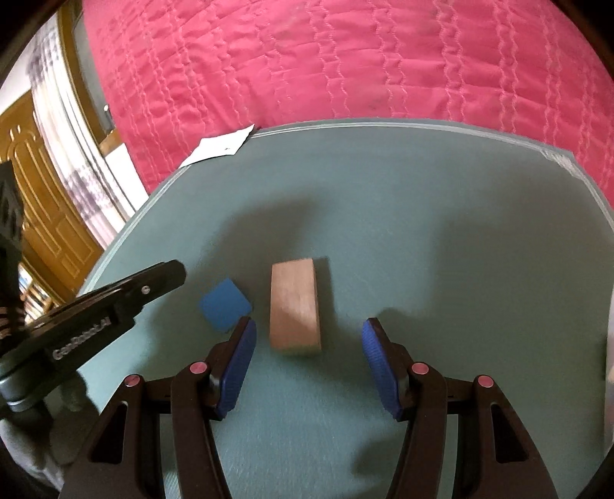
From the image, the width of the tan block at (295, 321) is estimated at 28 mm.
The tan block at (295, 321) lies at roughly 128 mm from the camera.
